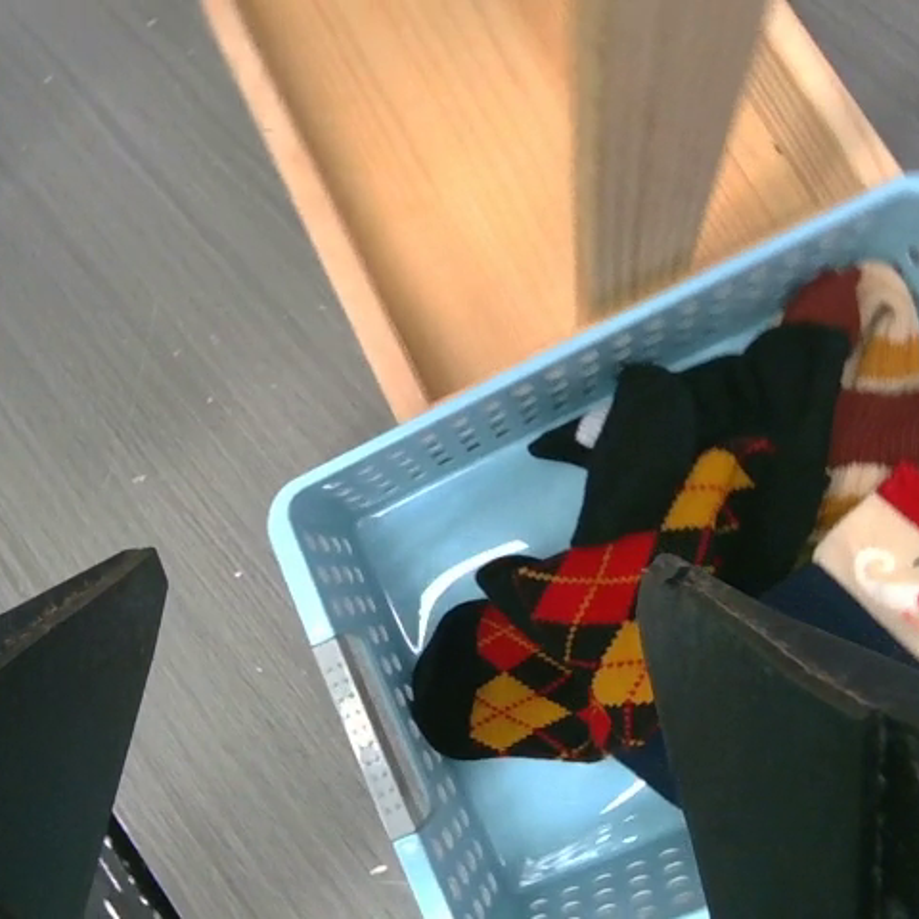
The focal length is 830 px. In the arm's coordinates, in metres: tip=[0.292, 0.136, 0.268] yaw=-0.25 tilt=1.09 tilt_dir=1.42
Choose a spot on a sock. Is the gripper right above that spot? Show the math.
Sock: at (900, 412)
Going straight down, the gripper lands at: (495, 612)
Offset right in the image ~ 0.163 m
Offset up in the image ~ 0.076 m
Image right, in the arm's axes = (cos(yaw), sin(yaw)) = (cos(-0.25), sin(-0.25)) = (0.969, -0.247)
Image up, in the arm's axes = (-sin(yaw), cos(yaw)) = (0.247, 0.969)
Move = offset right * image right + offset up * image up = 0.163 * (0.969, -0.247) + 0.076 * (0.247, 0.969) = (0.177, 0.033) m
Goal = tip + move = (0.292, 0.136) + (0.177, 0.033) = (0.469, 0.169) m
Distance to move = sqrt(0.177**2 + 0.033**2) = 0.180 m
Lined up (within 0.02 m)? 0.180 >= 0.02, so no
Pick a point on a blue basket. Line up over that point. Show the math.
Blue basket: at (535, 841)
Going straight down, the gripper lands at: (495, 612)
Offset right in the image ~ 0.010 m
Offset up in the image ~ -0.102 m
Image right, in the arm's axes = (cos(yaw), sin(yaw)) = (cos(-0.25), sin(-0.25)) = (0.969, -0.247)
Image up, in the arm's axes = (-sin(yaw), cos(yaw)) = (0.247, 0.969)
Move = offset right * image right + offset up * image up = 0.010 * (0.969, -0.247) + (-0.102) * (0.247, 0.969) = (-0.016, -0.101) m
Goal = tip + move = (0.292, 0.136) + (-0.016, -0.101) = (0.276, 0.035) m
Distance to move = sqrt((-0.016)**2 + (-0.101)**2) = 0.102 m
Lined up before moving (within 0.02 m)? 0.102 >= 0.02, so no
